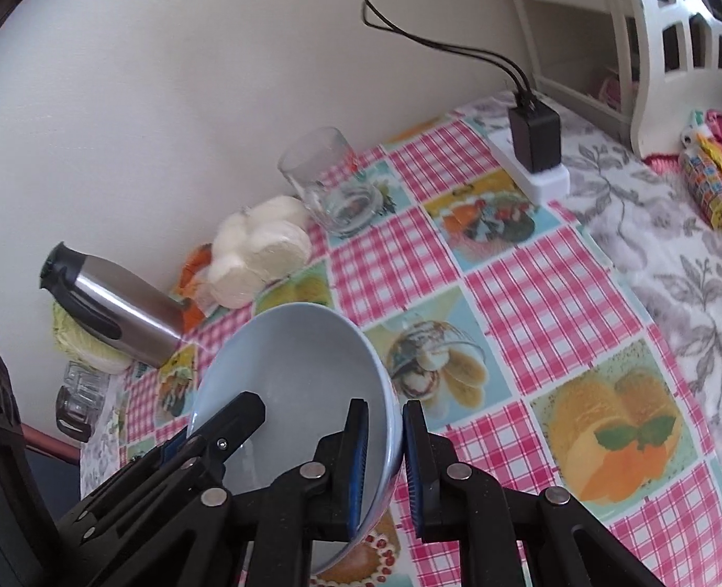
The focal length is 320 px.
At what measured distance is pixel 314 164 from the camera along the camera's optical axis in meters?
0.308

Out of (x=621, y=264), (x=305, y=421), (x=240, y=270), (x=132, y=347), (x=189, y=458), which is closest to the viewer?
(x=189, y=458)

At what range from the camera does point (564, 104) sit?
1.193 feet

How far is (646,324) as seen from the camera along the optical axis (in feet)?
0.599

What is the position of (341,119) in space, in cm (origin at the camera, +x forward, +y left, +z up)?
(46.6, 3.5, 28.2)

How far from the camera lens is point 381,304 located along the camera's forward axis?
0.313 m

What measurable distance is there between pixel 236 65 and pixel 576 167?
469 millimetres

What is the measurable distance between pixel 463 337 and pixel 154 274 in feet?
2.028

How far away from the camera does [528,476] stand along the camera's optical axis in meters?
0.179

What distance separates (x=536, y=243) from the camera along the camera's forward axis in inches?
10.47

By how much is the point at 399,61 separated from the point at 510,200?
29.9 cm

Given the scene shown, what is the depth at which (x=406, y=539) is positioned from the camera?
0.631 ft

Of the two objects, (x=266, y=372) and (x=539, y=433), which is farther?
(x=539, y=433)

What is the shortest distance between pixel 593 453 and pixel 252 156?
57.6cm

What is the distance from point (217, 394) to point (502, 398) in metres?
0.197

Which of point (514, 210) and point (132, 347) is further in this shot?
point (132, 347)

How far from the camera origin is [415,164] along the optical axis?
0.408m

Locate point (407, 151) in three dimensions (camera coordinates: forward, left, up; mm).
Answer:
(424, -62, 202)

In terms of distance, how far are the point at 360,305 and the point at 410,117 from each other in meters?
0.360

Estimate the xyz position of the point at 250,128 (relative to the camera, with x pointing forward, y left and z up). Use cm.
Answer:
(44.0, 17.7, 26.2)

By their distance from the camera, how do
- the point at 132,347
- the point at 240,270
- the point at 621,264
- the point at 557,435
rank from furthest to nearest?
the point at 132,347
the point at 240,270
the point at 621,264
the point at 557,435

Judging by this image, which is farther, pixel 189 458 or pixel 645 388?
pixel 645 388

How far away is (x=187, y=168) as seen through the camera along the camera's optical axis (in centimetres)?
45.4
